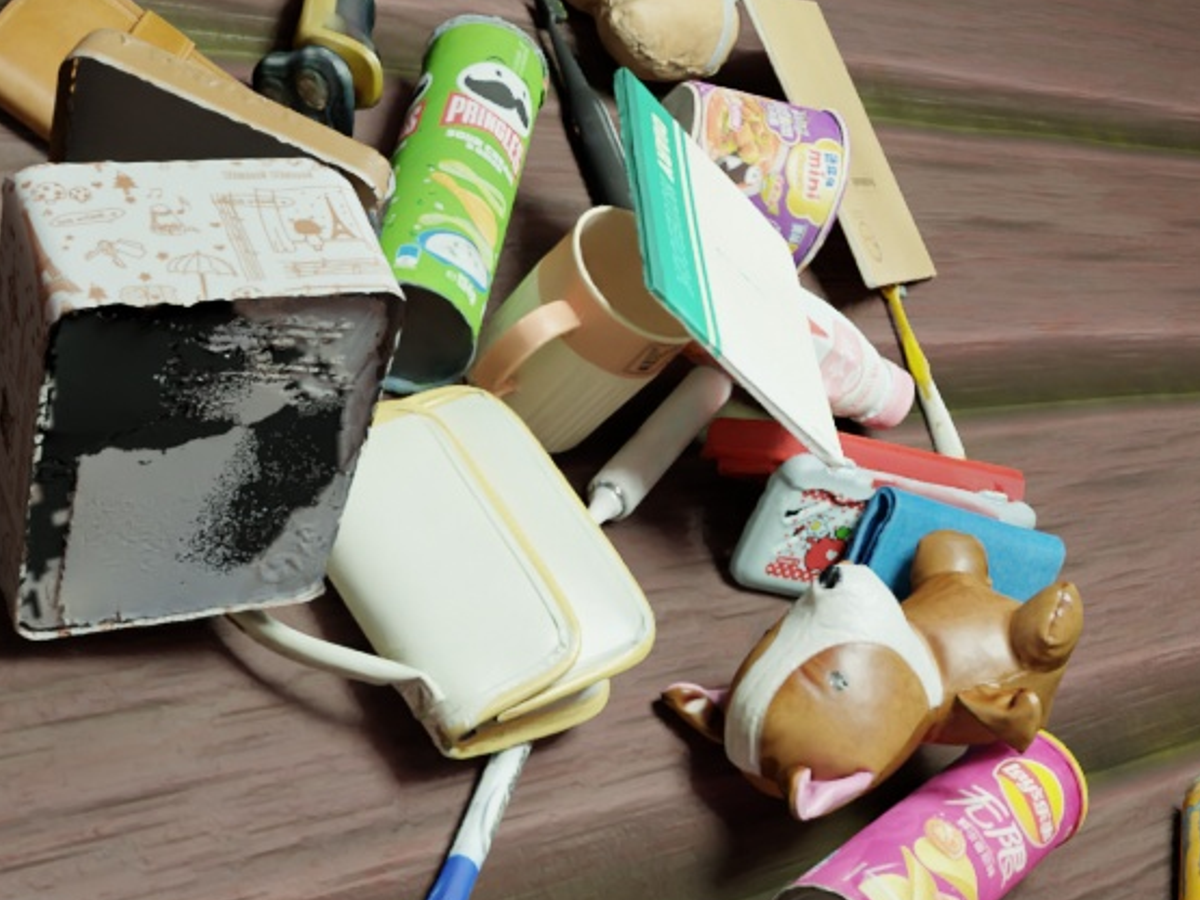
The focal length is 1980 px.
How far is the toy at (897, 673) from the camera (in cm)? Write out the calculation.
Edge pixels: (682, 721), (1077, 588)
Actual size ≈ 20.3 cm
Size in pixels = √((1077 - 682)² + (721 - 588)²) = 417 px
Distance = focal length × actual size / size in pixels = 1980 × 20.3 / 417 = 96.4 cm
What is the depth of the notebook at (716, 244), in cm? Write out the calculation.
Edge pixels: (617, 72), (845, 464)
Actual size ≈ 23.3 cm
Size in pixels = √((845 - 617)² + (464 - 72)²) = 453 px
Distance = focal length × actual size / size in pixels = 1980 × 23.3 / 453 = 101.8 cm
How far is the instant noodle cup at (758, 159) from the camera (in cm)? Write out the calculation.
Edge pixels: (679, 83), (819, 250)
Actual size ≈ 13.0 cm
Size in pixels = √((819 - 679)² + (250 - 83)²) = 218 px
Distance = focal length × actual size / size in pixels = 1980 × 13.0 / 218 = 118.1 cm
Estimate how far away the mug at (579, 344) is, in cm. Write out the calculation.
Edge pixels: (630, 211), (473, 385)
Actual size ≈ 11.7 cm
Size in pixels = √((630 - 473)² + (385 - 211)²) = 234 px
Distance = focal length × actual size / size in pixels = 1980 × 11.7 / 234 = 99.0 cm
